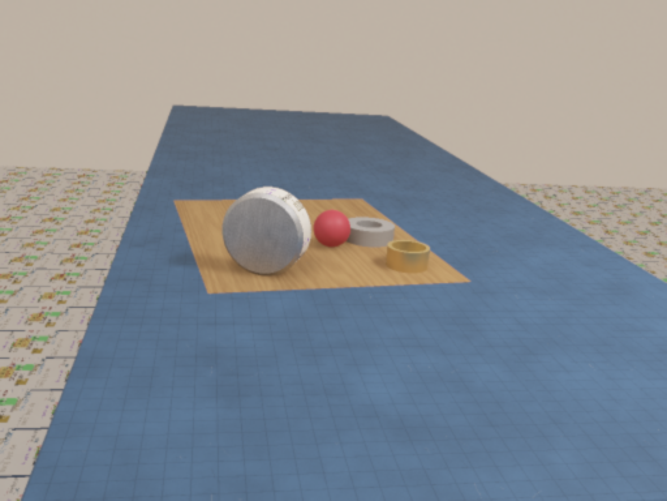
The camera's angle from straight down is 72 deg.
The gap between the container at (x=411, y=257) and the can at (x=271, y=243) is 3.6 in.
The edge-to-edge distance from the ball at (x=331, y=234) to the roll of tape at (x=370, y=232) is 0.3 in.
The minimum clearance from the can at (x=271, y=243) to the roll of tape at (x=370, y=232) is 4.7 in.
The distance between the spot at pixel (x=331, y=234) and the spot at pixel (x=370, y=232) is 2.1 in.
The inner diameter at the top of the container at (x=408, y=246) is 1.5 in.
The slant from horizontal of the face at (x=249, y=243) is 90 deg.
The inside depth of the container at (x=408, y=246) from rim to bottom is 0.8 in.
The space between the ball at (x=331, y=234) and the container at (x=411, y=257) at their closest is 2.1 in.
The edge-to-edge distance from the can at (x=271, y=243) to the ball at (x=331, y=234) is 2.9 in.
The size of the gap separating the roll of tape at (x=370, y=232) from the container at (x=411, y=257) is 1.8 in.
